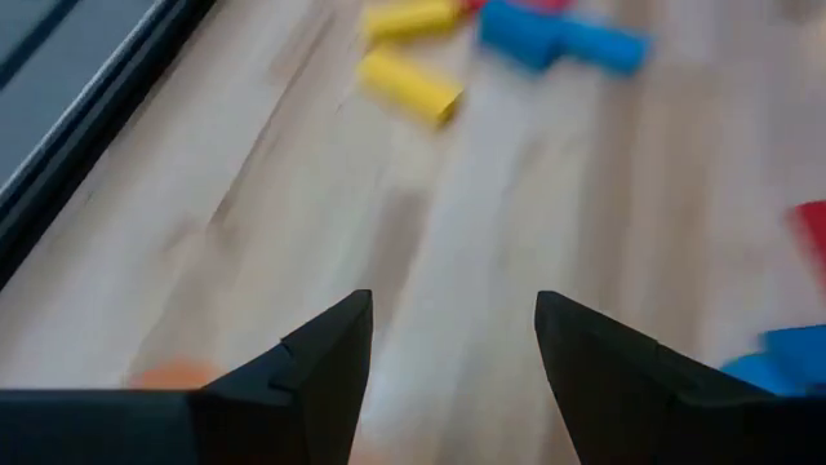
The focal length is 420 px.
Suppose you drive the end effector forward by 0.29 metres. Would you still come up short of the yellow block seen at (420, 89)? True or false? False.
Along the approach vector, what's the offset from the TCP to the blue block seen at (520, 31)? Around 0.24 metres.
is it lined up with the yellow block seen at (420, 89) within 0.03 metres or not
True or false? False.
From the jaws, how far left or right is the blue block seen at (520, 31)? 0.06 metres right.
How far above or below the gripper's pointing line is the blue block seen at (520, 31) in the wrist camera image? 0.09 metres up.
